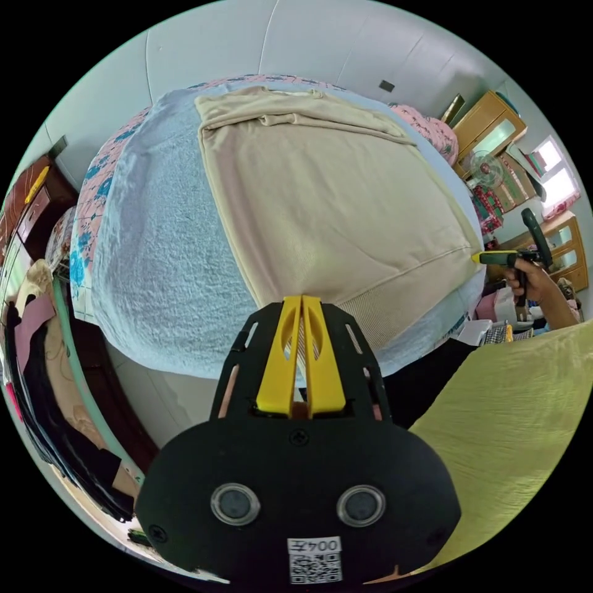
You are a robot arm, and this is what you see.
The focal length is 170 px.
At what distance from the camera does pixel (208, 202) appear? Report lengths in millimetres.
The estimated depth of pixel (208, 202) from the camera is 222 mm.
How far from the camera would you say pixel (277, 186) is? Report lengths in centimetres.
The estimated depth of pixel (277, 186) from the camera is 24.0 cm.
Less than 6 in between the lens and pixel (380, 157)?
no
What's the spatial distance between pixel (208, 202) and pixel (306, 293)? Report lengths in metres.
distance from pixel (208, 202) to pixel (306, 293) is roughly 0.205 m
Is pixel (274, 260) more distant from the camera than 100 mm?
yes
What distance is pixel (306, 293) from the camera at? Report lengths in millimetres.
The depth of pixel (306, 293) is 211 mm.
